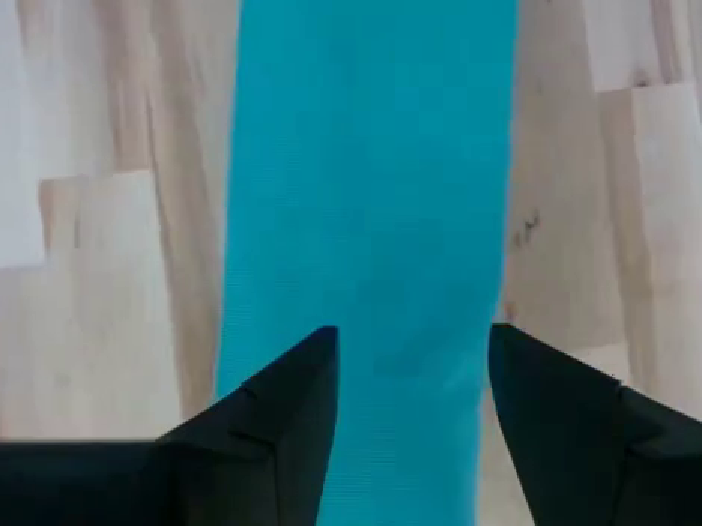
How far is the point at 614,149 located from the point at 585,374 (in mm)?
150

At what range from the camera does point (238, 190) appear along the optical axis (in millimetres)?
191

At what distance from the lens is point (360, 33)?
0.631ft

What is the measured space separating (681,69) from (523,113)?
71 millimetres

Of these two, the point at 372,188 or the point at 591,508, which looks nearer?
the point at 591,508

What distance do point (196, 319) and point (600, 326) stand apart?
16.0cm

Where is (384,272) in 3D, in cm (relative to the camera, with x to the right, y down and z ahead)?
(1.3, 0.4, 19.1)

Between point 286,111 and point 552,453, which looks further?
point 286,111

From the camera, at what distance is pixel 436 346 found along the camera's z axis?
7.47 inches

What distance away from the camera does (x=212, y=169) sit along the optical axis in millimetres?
193

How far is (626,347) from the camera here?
7.50 inches

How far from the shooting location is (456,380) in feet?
0.621

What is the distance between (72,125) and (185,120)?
43 mm

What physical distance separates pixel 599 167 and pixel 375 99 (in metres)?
0.095

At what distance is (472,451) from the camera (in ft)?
0.619

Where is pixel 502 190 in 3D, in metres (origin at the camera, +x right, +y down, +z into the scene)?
(0.061, -0.029, 0.192)

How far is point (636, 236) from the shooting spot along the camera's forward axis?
0.631 ft

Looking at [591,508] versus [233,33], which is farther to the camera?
[233,33]

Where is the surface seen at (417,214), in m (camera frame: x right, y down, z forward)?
(0.026, -0.019, 0.191)

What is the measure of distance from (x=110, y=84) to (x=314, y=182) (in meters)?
0.088

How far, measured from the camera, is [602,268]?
19.2 cm
